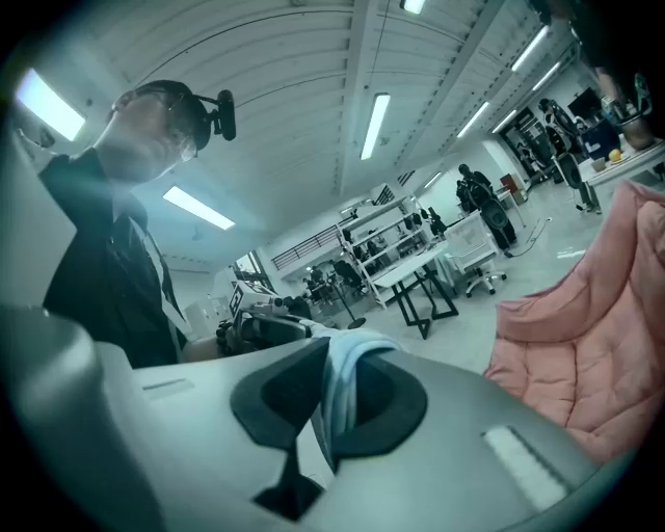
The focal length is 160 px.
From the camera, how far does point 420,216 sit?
3131mm

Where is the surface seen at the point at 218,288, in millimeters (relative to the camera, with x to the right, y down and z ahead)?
(-2749, 678, 3225)

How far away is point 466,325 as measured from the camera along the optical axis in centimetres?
118.9

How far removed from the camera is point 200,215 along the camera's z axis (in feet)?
5.087

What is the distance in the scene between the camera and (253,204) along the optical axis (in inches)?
96.03

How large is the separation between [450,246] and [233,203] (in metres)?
3.049

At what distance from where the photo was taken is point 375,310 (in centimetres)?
309.3

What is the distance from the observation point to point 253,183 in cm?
205.0

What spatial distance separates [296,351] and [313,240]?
162.81 inches

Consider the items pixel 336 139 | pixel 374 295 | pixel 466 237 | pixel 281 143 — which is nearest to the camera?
pixel 466 237

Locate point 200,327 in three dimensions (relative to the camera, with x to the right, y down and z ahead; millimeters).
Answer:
(-2126, 1078, 1928)

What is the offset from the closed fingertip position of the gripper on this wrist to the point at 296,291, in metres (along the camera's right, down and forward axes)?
(-0.989, 0.784, 3.953)

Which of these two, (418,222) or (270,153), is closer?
(270,153)

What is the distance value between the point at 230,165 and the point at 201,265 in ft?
8.297

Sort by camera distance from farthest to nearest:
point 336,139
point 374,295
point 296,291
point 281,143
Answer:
1. point 296,291
2. point 374,295
3. point 336,139
4. point 281,143

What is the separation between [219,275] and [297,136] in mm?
3608

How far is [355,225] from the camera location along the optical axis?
3.117 m

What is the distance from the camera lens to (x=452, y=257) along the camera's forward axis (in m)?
1.564

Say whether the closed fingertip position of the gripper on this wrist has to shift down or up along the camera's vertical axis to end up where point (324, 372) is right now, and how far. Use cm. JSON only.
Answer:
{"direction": "down", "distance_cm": 2.2}

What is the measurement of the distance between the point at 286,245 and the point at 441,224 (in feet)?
12.777

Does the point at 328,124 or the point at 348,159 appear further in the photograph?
the point at 348,159

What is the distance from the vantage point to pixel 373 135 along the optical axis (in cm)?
186.6

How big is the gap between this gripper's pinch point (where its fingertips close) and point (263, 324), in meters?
0.173

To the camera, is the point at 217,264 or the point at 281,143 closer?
the point at 281,143

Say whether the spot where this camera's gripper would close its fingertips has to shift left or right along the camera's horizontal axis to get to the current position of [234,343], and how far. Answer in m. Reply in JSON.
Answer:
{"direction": "left", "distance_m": 0.190}

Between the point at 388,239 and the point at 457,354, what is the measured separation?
2.836 meters

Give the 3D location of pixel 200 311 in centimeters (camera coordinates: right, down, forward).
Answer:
(-213.3, 81.6, 198.7)
